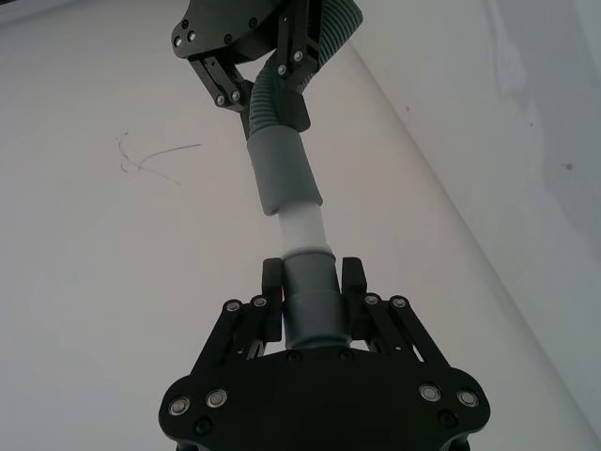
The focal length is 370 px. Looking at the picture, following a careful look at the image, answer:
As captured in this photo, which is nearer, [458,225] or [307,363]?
[307,363]

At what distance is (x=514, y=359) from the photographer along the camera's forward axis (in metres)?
0.428

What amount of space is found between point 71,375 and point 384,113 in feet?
1.764

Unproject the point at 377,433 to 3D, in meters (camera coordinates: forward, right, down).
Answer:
(0.097, 0.020, 0.056)

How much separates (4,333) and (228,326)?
444mm

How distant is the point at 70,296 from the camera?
0.450 m

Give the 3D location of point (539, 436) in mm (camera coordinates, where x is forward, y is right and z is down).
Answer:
(401, 260, 237)

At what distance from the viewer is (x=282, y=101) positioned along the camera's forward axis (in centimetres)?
18.2

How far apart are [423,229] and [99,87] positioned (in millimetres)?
525

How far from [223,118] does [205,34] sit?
1.146 feet

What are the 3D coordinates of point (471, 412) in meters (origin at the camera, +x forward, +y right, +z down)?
(0.100, 0.046, 0.053)

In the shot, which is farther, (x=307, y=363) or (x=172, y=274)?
(x=172, y=274)

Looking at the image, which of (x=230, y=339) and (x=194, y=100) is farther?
(x=194, y=100)

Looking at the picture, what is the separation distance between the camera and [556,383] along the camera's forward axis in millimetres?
423

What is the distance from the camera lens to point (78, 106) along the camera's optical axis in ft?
1.797

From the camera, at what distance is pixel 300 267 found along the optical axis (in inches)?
6.41

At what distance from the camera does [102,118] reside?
0.541m

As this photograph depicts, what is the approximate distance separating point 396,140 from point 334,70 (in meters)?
0.158

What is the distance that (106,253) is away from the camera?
470 mm

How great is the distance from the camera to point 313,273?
0.528 feet

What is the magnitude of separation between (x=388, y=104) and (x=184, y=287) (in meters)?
0.400
